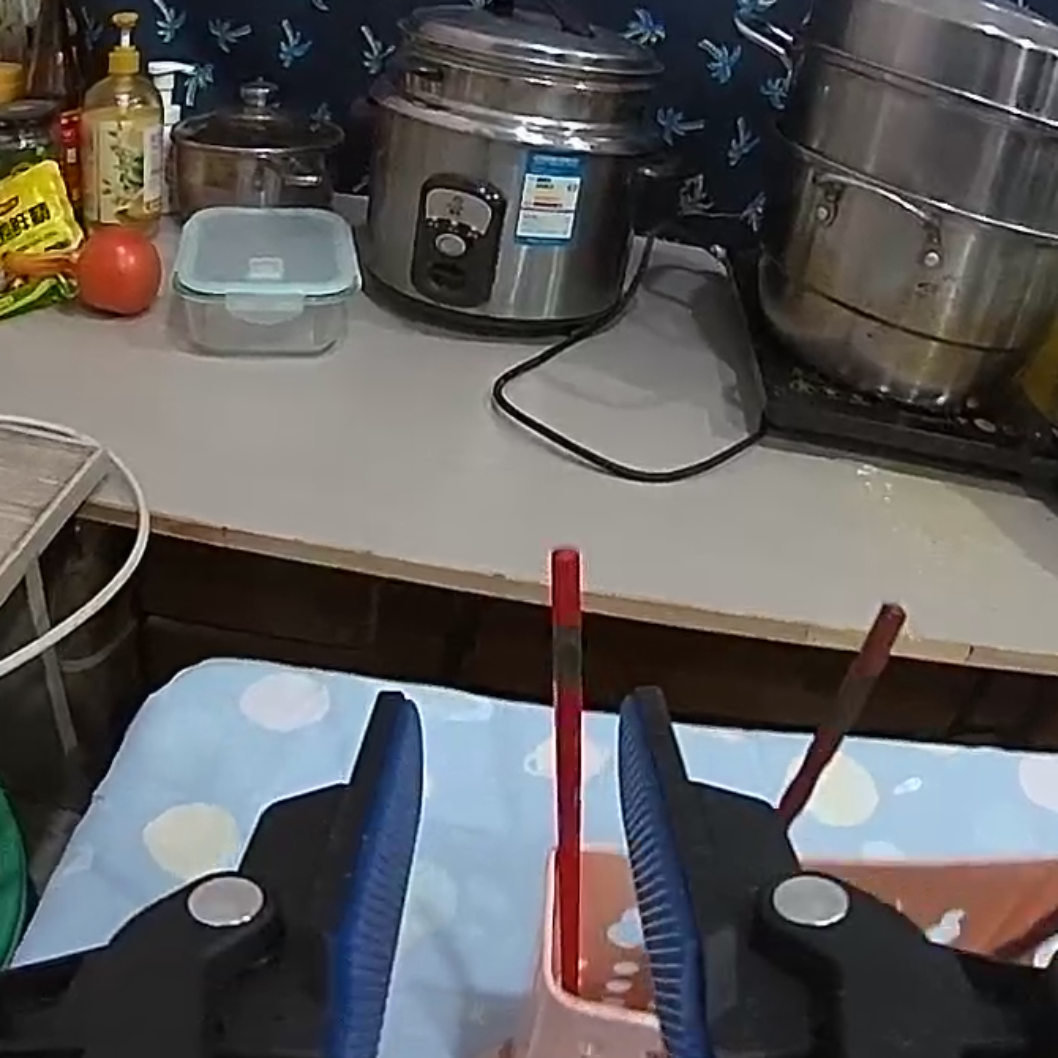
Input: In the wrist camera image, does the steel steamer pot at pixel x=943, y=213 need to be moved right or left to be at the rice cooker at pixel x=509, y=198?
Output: left
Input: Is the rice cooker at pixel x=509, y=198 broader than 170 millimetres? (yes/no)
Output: Yes
